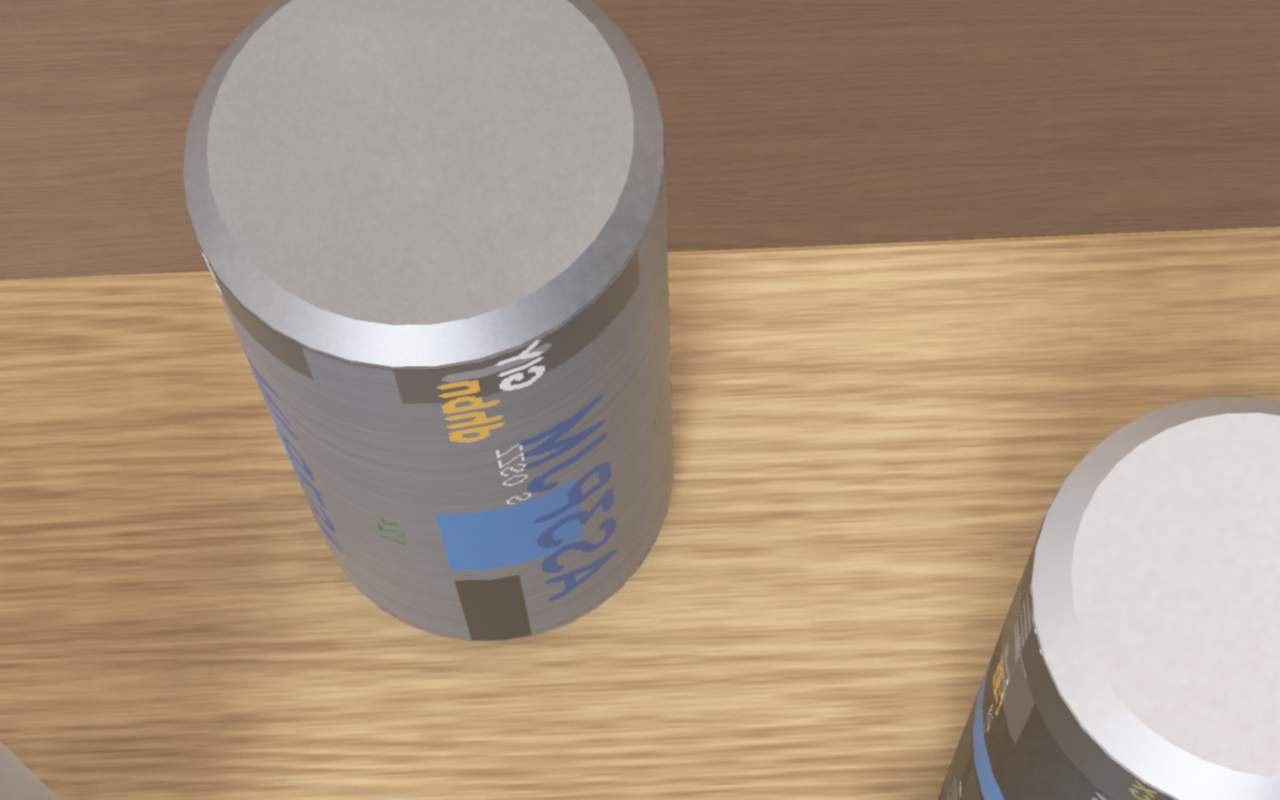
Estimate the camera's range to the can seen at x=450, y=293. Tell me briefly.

Close to 11.6 inches.

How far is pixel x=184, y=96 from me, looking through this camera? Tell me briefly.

47.7 inches or so.

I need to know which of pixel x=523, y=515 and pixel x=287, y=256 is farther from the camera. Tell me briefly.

Pixel x=523, y=515, by depth.

